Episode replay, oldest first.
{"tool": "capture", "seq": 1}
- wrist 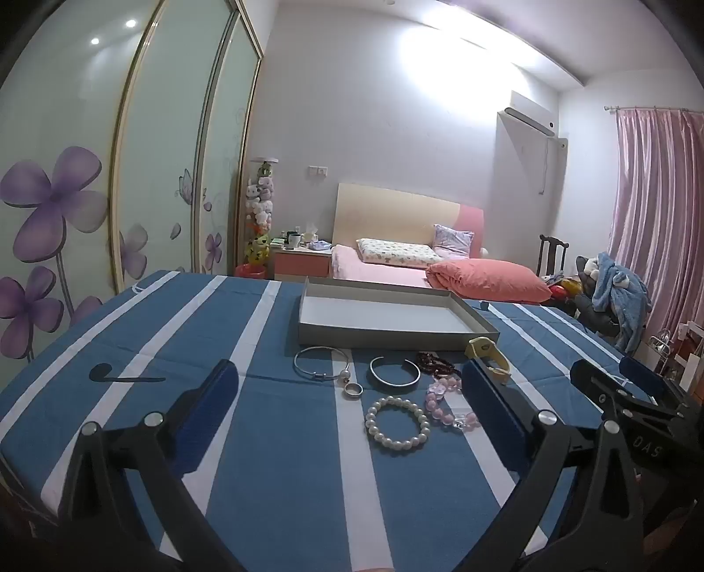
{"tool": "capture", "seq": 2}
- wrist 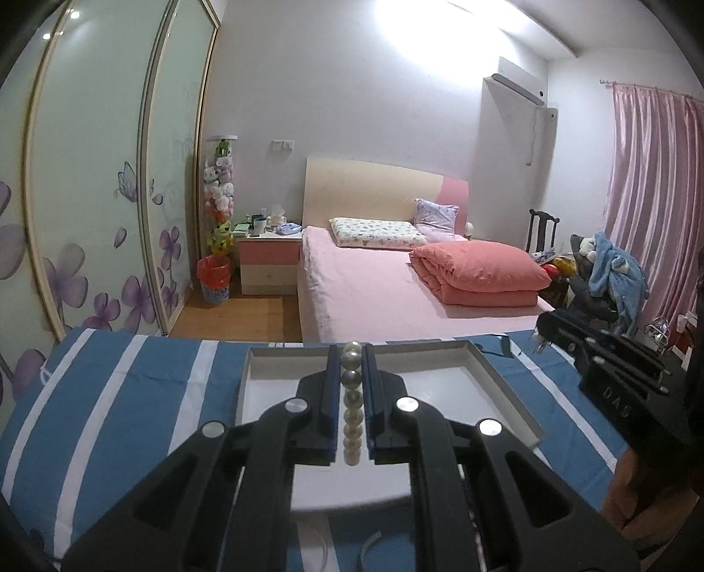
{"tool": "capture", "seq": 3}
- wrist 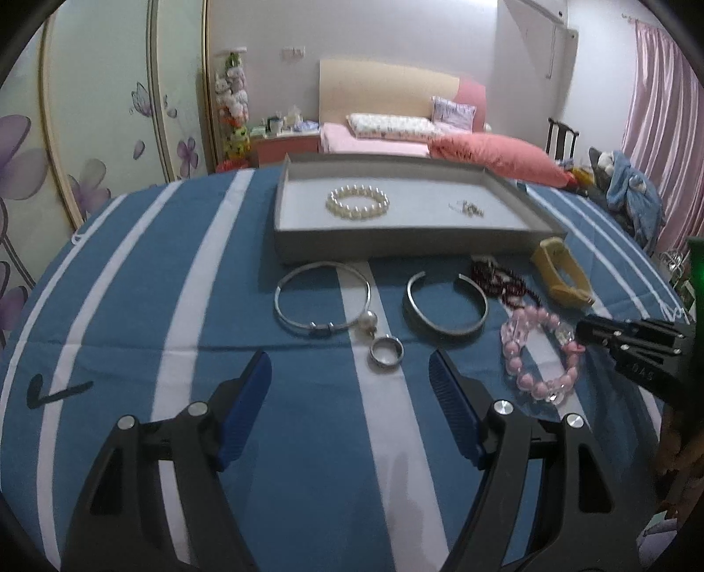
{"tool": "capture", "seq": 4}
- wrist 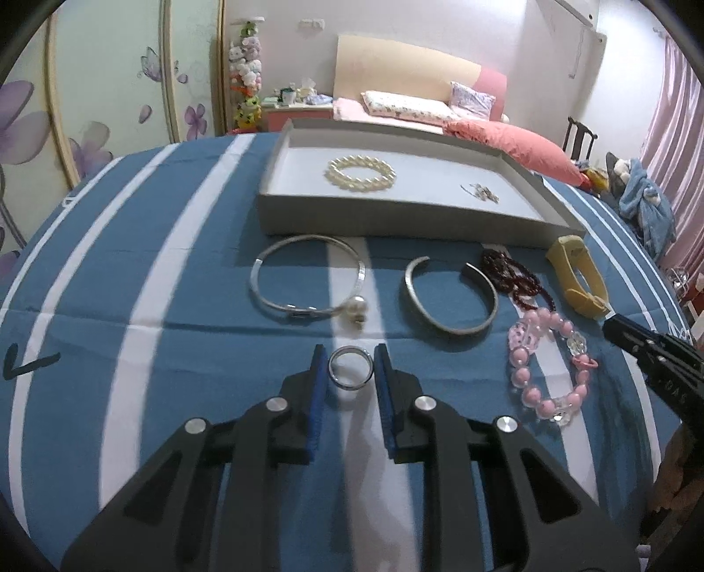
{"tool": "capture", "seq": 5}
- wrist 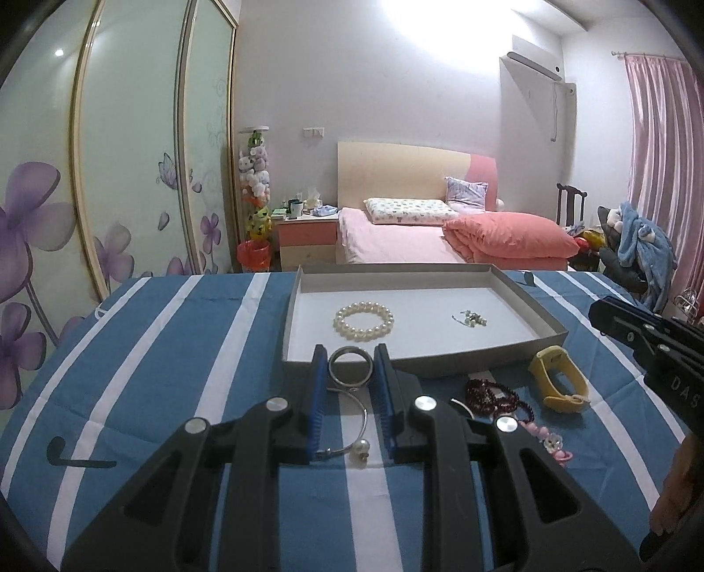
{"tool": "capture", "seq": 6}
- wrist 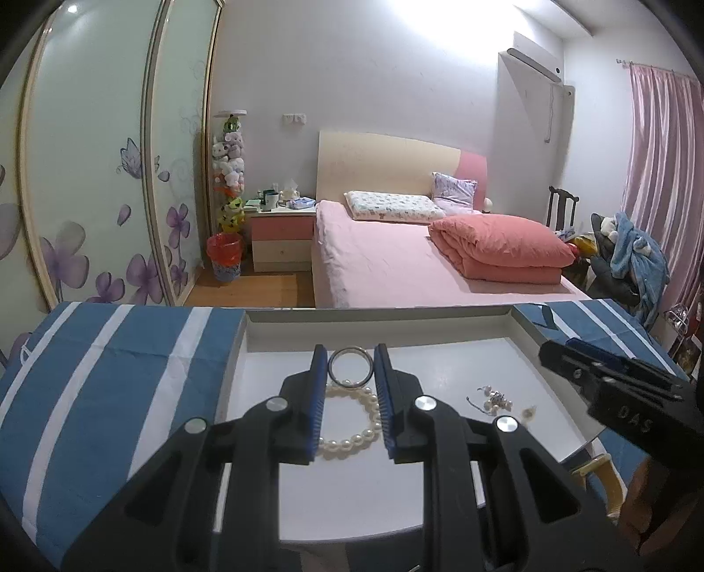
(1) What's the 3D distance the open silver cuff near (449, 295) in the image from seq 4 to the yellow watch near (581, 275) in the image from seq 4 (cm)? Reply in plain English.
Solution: Around 18.5 cm, point to point.
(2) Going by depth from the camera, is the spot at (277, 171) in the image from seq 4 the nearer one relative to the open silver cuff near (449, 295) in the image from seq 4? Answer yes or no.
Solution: no
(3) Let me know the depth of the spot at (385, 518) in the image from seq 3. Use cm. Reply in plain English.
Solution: 9.4 cm from the camera.
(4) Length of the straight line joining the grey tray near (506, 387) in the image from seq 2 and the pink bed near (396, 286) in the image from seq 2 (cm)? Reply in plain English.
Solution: Best guess: 107.6 cm.
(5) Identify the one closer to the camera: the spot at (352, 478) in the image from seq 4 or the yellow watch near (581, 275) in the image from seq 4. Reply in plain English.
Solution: The spot at (352, 478) in the image from seq 4 is the nearer one.
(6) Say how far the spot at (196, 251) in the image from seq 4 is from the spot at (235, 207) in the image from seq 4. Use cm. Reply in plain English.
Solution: Roughly 5.9 cm in a straight line.
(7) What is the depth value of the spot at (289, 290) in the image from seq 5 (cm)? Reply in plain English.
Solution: The camera is 39.9 cm from the spot at (289, 290) in the image from seq 5.
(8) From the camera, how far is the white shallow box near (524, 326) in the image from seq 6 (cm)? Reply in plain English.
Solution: I'd say 28.6 cm.
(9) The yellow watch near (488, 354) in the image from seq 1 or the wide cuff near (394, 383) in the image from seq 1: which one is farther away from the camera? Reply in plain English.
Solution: That's the yellow watch.
